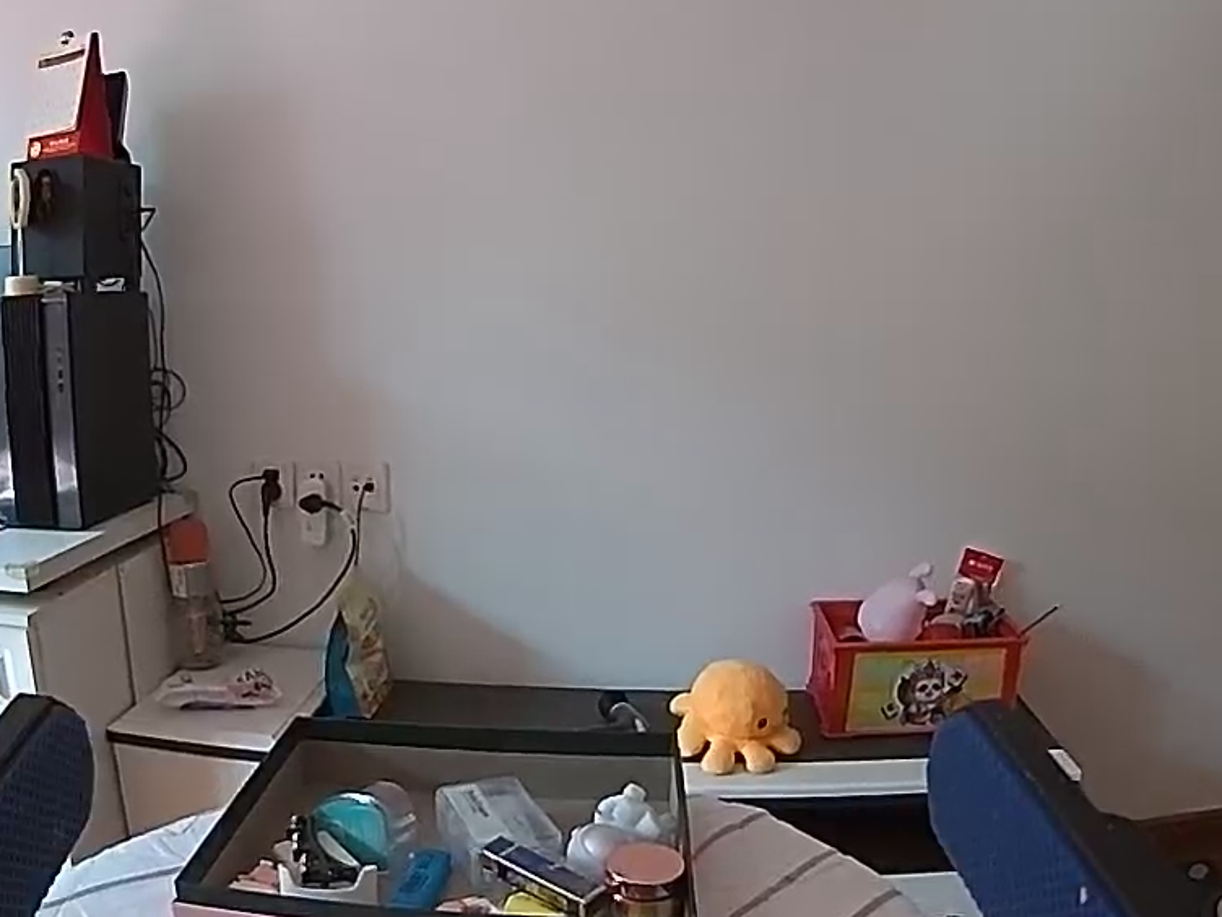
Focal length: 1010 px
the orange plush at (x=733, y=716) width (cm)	16.2
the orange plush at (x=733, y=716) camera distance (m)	1.389
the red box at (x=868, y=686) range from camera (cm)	144.4
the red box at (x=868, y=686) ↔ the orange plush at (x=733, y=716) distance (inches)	9.4
